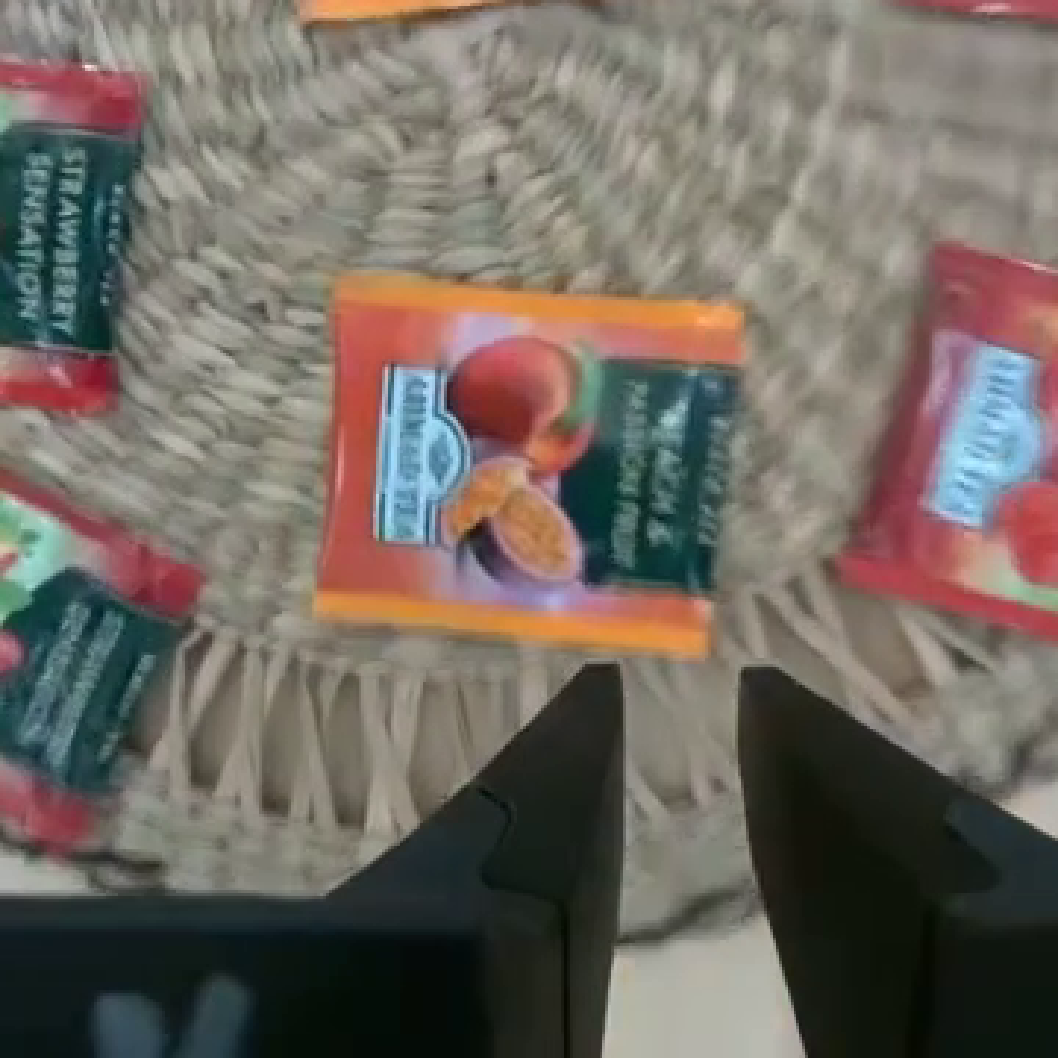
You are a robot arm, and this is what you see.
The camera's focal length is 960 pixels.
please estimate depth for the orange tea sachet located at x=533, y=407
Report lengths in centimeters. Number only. 18.4
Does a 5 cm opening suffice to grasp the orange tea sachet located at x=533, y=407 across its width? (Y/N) N
